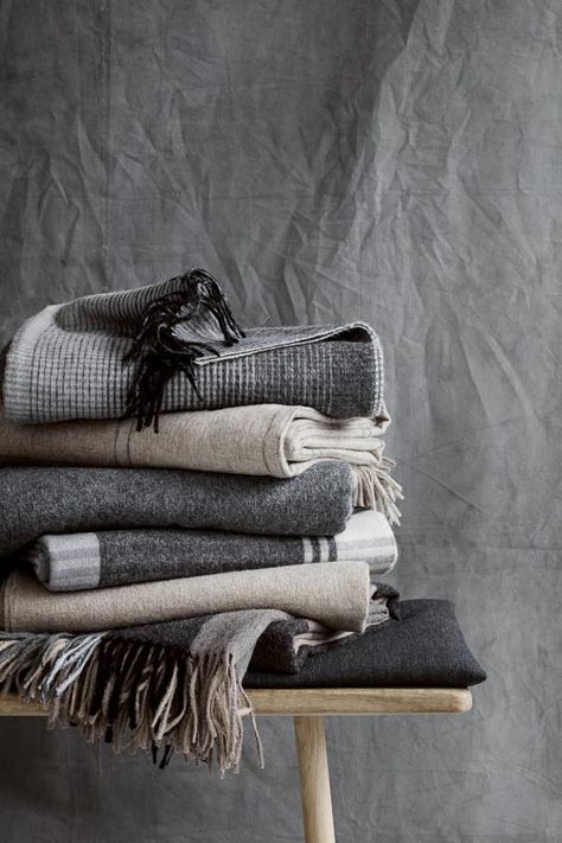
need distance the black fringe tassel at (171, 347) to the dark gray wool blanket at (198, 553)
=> Approx. 0.20 meters
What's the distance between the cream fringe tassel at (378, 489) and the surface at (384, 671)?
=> Approx. 0.30 meters
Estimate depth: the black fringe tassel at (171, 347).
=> Approx. 1.51 meters
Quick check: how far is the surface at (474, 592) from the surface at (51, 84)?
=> Approx. 0.87 meters
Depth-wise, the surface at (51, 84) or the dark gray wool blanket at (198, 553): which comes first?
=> The dark gray wool blanket at (198, 553)
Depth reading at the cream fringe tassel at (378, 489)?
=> Approx. 1.68 meters
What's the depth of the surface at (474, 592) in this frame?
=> Approx. 2.01 meters
